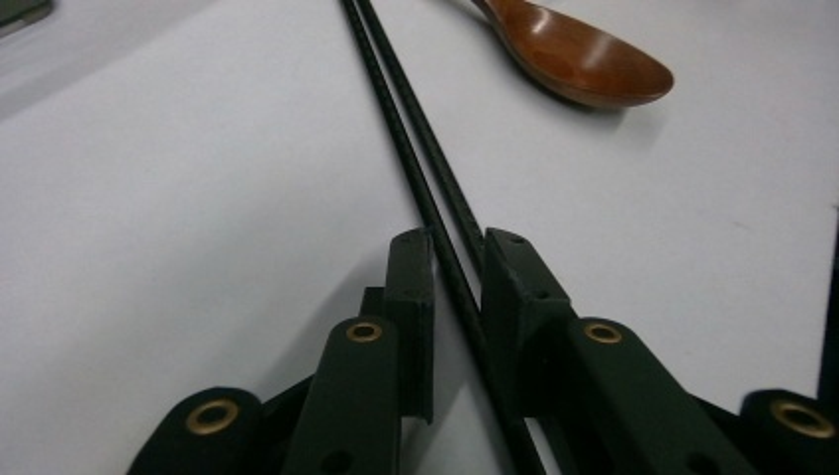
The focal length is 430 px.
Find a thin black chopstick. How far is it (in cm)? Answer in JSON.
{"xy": [462, 297], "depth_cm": 9.8}
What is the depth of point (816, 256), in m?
0.14
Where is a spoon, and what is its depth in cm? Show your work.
Pixel: (584, 64)
Edges: (493, 25), (659, 96)
Apparent size = √((659 - 493)² + (96 - 25)²) = 181 px
True size ≈ 6.4 cm
Depth = focal length × true size / apparent size = 430 × 6.4 / 181 = 15.2 cm
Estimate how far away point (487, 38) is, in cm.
17.3
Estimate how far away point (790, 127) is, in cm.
17.4
